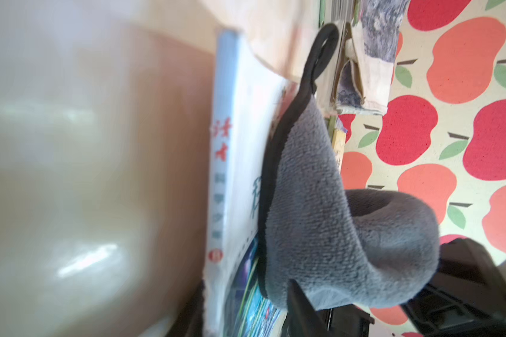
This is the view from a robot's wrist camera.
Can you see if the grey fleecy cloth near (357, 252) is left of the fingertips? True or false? False
